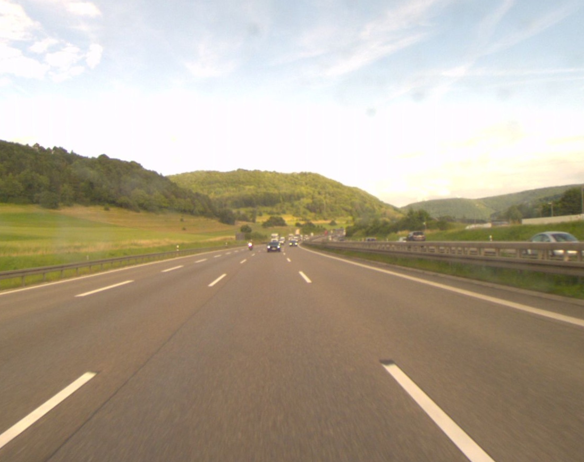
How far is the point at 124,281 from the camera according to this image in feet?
70.8

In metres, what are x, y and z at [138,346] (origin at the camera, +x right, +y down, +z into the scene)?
(-2.55, 1.90, 7.76)

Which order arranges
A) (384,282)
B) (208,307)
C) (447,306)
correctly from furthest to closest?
(384,282) > (208,307) > (447,306)

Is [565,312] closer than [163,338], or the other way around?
[163,338]

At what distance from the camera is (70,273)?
27.6 meters

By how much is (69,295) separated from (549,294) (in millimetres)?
14486

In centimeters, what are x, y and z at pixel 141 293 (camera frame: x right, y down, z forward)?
(-511, 211, 1587)

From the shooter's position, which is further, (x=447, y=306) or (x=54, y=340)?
(x=447, y=306)

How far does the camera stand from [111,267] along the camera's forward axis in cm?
3235

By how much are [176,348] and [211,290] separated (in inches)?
338

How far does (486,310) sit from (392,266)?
14.2 m

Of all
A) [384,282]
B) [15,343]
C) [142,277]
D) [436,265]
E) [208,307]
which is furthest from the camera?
[142,277]

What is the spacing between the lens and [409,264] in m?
23.0

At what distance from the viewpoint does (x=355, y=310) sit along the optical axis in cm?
1110

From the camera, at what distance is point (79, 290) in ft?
58.0

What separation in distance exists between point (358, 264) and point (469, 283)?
13.3 metres

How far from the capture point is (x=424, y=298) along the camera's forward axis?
41.7 ft

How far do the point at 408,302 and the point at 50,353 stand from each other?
27.2ft

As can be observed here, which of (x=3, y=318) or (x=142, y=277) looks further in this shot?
(x=142, y=277)

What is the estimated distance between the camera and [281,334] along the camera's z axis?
8.37 meters

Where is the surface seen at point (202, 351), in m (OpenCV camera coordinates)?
(-1.41, 1.85, 7.34)

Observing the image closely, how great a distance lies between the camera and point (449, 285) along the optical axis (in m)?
15.9

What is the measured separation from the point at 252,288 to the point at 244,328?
7211 millimetres
